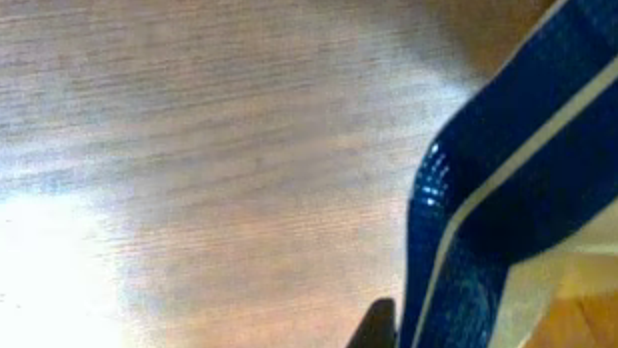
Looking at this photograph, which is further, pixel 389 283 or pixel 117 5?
pixel 389 283

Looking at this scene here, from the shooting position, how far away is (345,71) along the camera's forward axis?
0.131 m

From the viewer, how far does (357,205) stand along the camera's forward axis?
17.0 centimetres

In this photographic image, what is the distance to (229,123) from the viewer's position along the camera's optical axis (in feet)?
0.459

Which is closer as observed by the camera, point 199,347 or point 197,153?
point 197,153

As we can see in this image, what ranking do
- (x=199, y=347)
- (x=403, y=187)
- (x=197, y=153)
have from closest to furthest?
(x=197, y=153) → (x=403, y=187) → (x=199, y=347)

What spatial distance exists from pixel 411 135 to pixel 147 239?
0.069m

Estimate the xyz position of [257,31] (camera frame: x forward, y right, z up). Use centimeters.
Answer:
(12.1, -0.9, 2.6)

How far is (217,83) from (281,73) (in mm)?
12

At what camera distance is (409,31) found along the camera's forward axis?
12.5 cm

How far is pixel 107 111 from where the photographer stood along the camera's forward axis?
133 millimetres

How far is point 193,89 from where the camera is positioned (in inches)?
5.14

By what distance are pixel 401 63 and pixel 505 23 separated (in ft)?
0.075

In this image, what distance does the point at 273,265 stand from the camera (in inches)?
7.41

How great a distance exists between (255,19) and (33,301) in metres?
0.106

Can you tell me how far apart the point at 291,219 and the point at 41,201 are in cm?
5.6

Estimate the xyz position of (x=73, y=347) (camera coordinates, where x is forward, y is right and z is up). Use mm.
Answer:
(207, -66, -49)

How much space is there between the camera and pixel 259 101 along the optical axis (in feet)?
0.444

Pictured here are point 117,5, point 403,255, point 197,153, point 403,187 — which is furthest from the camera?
point 403,255

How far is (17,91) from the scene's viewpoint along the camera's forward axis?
126 millimetres

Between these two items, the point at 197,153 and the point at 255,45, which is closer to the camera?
the point at 255,45

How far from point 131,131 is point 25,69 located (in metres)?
0.023

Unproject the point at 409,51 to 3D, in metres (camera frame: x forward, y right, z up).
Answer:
(0.129, 0.020, 0.025)
